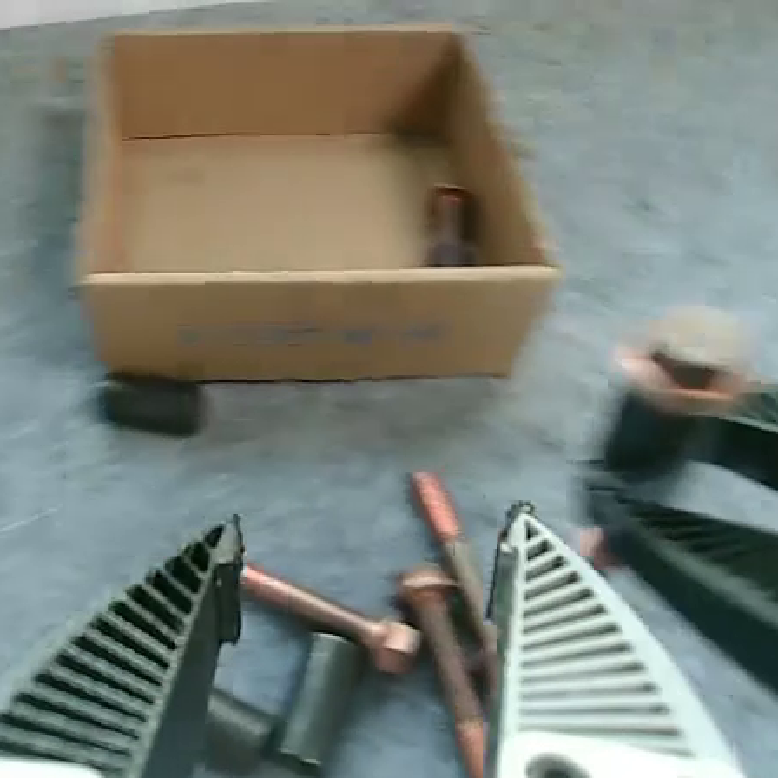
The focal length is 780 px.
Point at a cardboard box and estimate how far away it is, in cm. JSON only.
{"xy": [266, 164], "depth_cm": 35.0}
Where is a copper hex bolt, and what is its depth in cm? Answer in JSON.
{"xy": [389, 641], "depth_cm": 21.5}
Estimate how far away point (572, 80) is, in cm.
38.2
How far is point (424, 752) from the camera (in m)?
0.21
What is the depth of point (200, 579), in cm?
11.7
